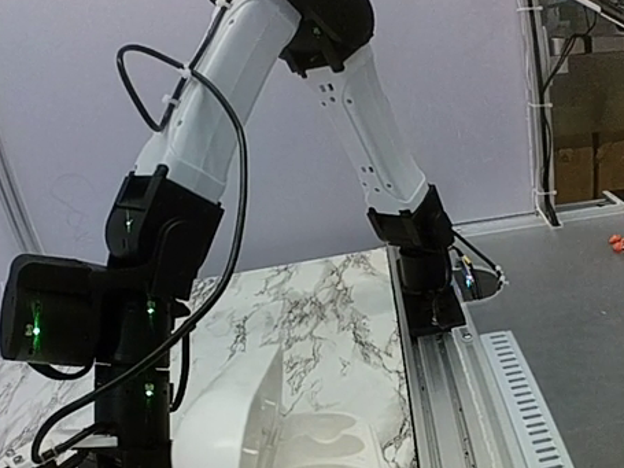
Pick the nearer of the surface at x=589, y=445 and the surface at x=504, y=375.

The surface at x=589, y=445.

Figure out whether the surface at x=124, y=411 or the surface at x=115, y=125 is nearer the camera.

The surface at x=124, y=411.

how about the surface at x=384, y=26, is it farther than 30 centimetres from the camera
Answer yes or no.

Yes.

